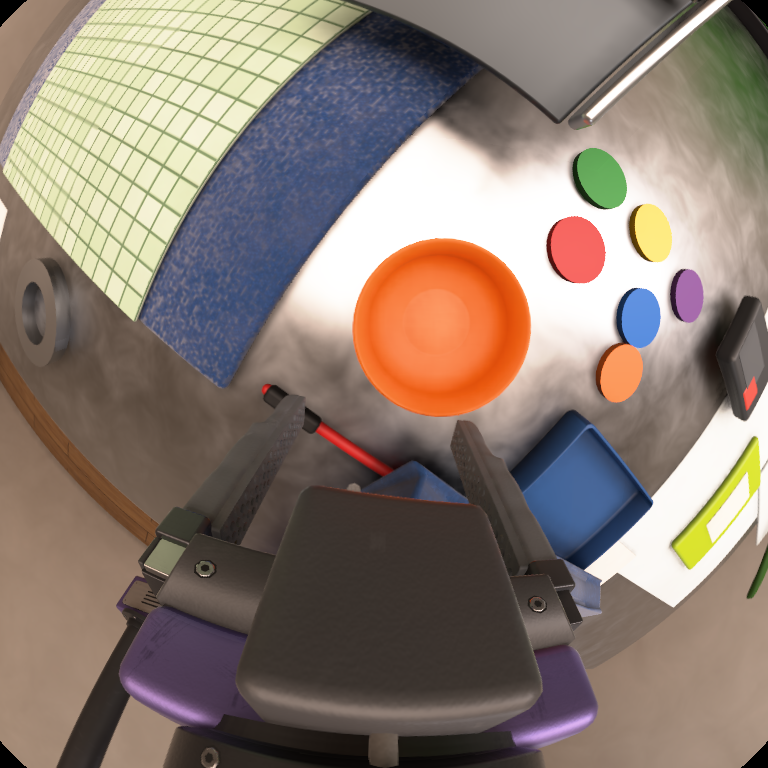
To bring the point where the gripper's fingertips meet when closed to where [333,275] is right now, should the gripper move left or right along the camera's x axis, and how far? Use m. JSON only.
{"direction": "left", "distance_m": 0.034}

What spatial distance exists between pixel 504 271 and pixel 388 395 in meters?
0.10

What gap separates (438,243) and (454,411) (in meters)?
0.10

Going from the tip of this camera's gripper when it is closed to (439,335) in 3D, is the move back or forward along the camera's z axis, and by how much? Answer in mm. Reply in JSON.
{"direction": "forward", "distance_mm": 53}

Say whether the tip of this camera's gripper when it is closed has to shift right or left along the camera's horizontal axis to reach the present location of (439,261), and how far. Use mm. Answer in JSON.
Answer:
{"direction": "right", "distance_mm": 39}

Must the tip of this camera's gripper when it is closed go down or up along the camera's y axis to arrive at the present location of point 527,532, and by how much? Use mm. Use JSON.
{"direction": "down", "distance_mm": 26}

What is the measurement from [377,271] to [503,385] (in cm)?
10.5

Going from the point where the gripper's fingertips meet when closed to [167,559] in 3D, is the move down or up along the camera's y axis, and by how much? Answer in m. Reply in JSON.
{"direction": "down", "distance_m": 0.020}

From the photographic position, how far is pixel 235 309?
0.693 feet

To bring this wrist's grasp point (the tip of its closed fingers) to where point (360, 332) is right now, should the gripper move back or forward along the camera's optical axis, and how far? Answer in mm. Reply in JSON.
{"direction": "forward", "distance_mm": 20}

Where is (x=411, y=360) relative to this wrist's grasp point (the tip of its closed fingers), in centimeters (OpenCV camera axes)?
(2.2, -3.7, 5.6)

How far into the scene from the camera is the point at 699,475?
0.27 m

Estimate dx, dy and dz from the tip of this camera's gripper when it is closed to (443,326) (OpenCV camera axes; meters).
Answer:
(0.044, -0.061, 0.051)

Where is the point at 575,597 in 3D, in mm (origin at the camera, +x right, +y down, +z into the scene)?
(198, 221, 232)

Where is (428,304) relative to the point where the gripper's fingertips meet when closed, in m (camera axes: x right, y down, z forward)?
(0.033, -0.076, 0.047)

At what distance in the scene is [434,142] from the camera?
0.18 metres

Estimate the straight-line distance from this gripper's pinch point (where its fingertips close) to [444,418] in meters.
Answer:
0.10

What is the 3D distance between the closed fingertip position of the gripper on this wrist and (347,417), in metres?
0.09

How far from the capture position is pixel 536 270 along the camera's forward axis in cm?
21.0

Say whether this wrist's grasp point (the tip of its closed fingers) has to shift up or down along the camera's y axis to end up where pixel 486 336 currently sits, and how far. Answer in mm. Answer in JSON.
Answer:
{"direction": "up", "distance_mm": 54}
